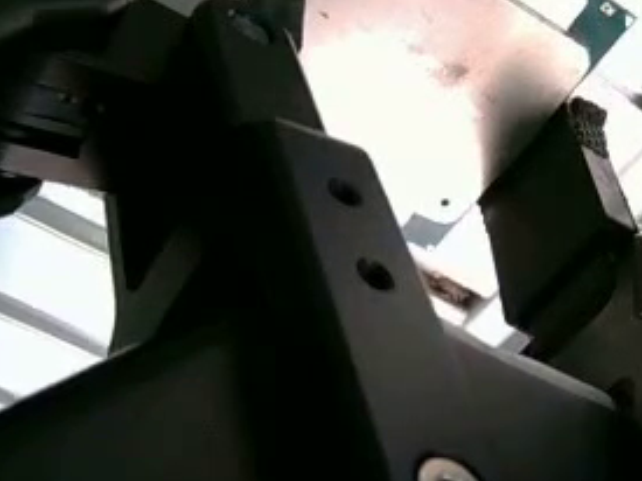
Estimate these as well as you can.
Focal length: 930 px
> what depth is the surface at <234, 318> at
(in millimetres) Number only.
84
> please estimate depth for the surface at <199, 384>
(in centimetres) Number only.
7.6
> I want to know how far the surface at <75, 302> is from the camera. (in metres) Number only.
0.279
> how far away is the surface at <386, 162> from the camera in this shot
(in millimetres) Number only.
156
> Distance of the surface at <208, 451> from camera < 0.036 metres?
nope
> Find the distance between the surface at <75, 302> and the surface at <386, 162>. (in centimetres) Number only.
15.2
